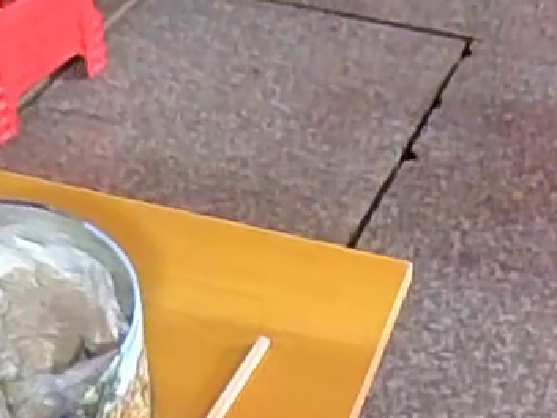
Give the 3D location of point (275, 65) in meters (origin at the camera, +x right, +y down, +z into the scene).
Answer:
(-0.005, -0.230, 1.617)

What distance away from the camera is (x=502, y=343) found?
46.04 inches

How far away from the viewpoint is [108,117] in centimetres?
149.8

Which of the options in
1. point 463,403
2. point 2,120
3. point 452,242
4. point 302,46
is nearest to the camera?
point 463,403

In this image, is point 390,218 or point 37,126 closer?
point 390,218

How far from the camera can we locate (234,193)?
138.2 cm

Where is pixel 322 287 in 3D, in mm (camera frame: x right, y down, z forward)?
(26, 46, 593)

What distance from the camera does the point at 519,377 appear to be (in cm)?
112.7

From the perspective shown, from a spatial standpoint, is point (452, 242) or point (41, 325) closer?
point (41, 325)

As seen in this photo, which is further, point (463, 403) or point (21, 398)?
point (463, 403)

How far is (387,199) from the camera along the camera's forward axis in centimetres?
135.4

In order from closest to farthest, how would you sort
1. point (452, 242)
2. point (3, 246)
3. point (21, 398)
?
1. point (21, 398)
2. point (3, 246)
3. point (452, 242)

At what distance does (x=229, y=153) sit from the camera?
1436mm

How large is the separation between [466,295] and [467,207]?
0.498 feet

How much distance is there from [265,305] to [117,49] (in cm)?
111.6

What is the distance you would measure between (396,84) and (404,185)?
9.79 inches

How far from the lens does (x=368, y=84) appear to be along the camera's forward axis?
1561 millimetres

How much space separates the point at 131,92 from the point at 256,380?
3.492ft

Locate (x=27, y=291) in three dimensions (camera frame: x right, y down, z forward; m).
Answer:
(-0.137, 0.045, 0.549)

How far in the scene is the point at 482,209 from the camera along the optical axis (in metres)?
1.334

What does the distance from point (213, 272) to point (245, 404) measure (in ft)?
0.334

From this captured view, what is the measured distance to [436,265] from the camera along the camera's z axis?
1.265 m

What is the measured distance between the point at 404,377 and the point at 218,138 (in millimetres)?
502
